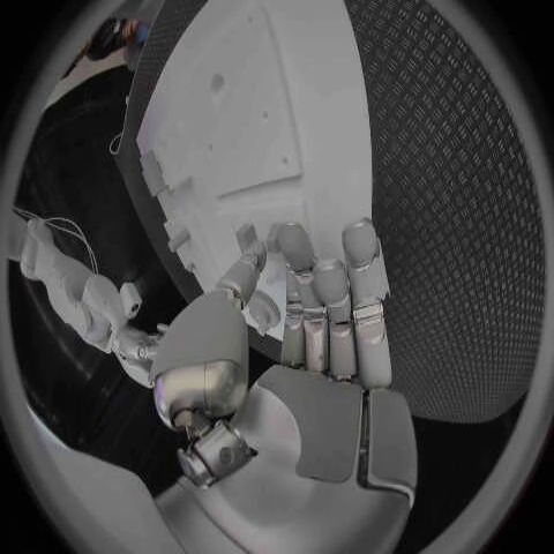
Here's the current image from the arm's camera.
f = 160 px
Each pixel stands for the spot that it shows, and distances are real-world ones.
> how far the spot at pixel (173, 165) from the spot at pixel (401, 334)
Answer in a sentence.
The spot at pixel (173, 165) and the spot at pixel (401, 334) are 12.4 in apart.
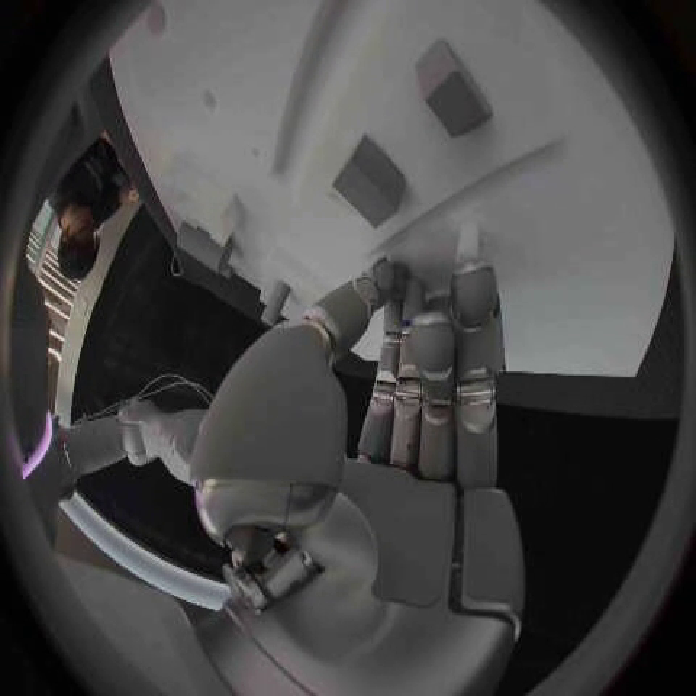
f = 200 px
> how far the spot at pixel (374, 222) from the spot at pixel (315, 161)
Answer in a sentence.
The spot at pixel (374, 222) and the spot at pixel (315, 161) are 1.4 in apart.
